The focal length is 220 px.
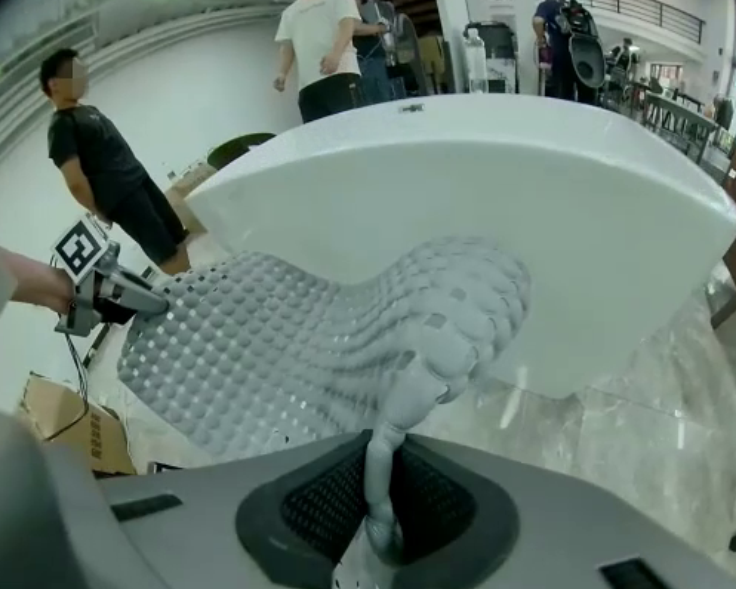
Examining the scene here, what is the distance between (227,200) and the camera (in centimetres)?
61.7

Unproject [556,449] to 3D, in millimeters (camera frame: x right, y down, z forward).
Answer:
(481, 387, 373)

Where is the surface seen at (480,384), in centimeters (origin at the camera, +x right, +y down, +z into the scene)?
(32.1, 25.2, 55.5)

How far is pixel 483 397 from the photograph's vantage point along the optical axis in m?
0.528

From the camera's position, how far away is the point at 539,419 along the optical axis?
436mm

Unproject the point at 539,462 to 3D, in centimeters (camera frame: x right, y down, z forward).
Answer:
(43.0, 41.4, 37.0)

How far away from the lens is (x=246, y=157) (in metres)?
0.825

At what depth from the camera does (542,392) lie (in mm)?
456

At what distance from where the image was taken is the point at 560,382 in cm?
39.4

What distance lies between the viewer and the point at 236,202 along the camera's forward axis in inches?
23.36

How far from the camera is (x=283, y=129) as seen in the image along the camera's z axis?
323.5cm

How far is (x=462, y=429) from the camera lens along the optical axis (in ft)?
1.614
